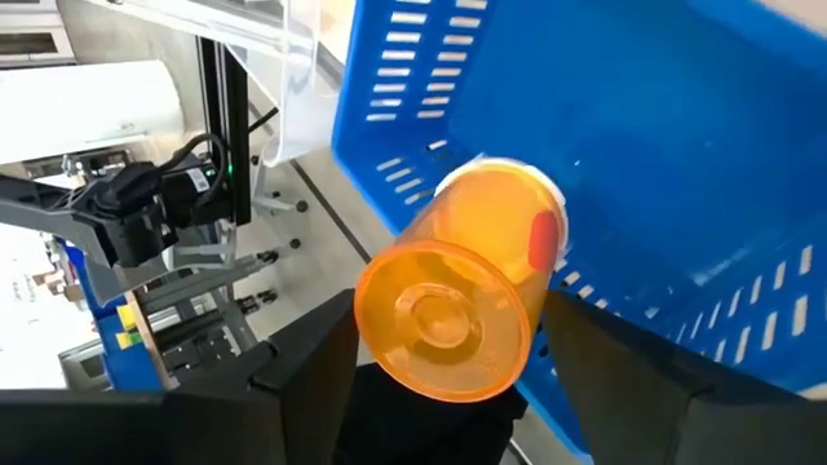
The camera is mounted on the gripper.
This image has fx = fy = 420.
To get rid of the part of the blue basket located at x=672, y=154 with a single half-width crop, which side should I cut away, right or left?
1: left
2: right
2

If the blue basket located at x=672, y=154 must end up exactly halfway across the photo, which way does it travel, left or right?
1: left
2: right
1

